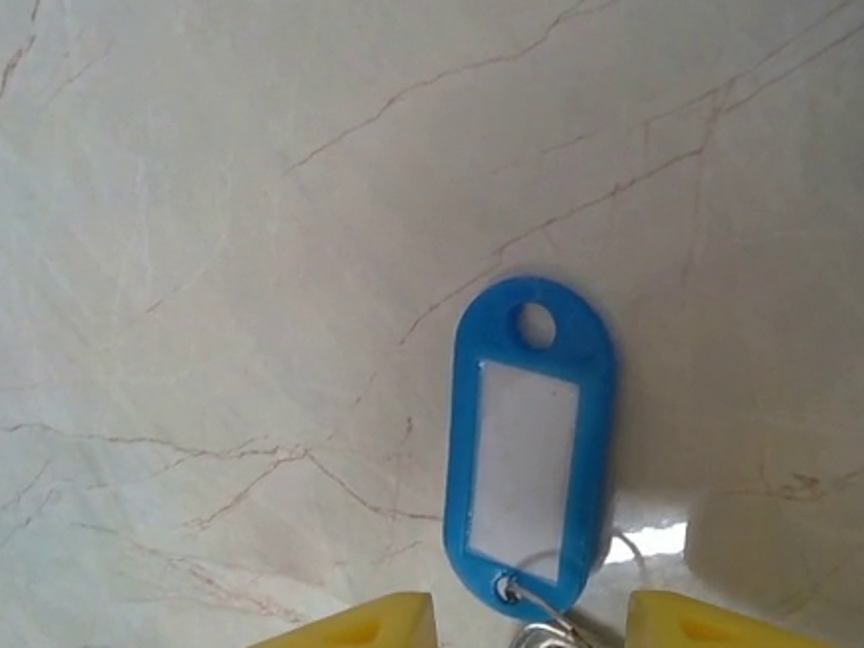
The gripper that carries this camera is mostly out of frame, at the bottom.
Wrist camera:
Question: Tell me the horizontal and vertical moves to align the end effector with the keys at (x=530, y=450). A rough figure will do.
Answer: 0 mm to the right; 14 mm up

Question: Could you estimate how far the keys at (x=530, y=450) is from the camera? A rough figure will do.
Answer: 102 mm

